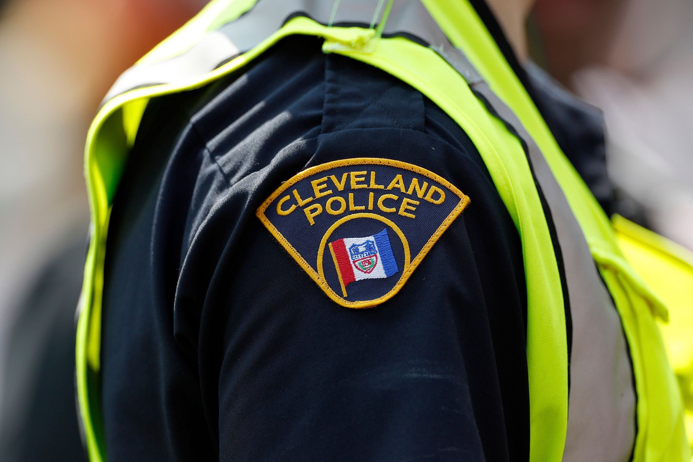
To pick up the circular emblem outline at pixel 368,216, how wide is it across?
Roughly 5.0 centimeters
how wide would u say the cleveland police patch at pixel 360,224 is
Roughly 10.4 centimeters
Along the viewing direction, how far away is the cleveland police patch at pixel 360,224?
Roughly 42.9 centimeters
